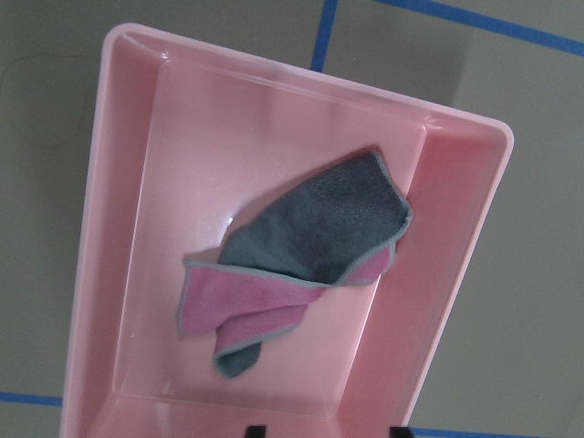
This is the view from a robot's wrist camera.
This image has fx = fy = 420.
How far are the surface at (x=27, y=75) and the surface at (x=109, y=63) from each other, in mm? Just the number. 138
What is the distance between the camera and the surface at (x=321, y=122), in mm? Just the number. 348
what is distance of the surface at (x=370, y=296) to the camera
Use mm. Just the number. 400
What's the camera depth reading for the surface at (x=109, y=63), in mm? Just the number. 224
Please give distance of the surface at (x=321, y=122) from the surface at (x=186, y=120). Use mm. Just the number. 109
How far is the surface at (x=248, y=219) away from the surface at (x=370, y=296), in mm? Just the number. 138
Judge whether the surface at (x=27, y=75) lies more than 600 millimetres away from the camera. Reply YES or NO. NO
